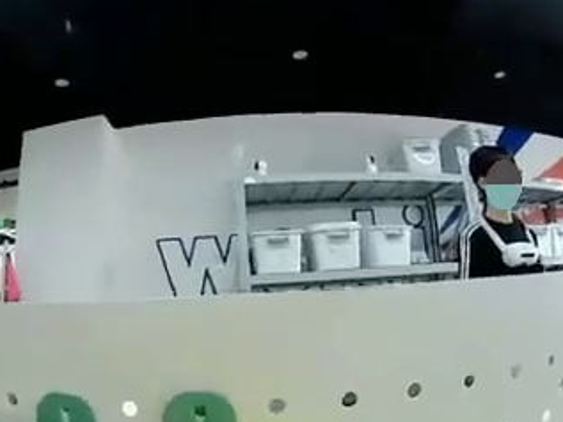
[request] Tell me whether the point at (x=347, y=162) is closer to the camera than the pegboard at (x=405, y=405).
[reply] No
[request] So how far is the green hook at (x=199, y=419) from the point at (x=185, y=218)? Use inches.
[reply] 102 inches
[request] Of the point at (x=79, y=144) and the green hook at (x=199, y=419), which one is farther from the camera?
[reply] The point at (x=79, y=144)
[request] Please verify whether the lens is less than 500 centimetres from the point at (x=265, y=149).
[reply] Yes
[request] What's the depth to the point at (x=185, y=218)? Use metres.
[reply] 2.61 metres
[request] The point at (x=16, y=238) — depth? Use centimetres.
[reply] 226 centimetres
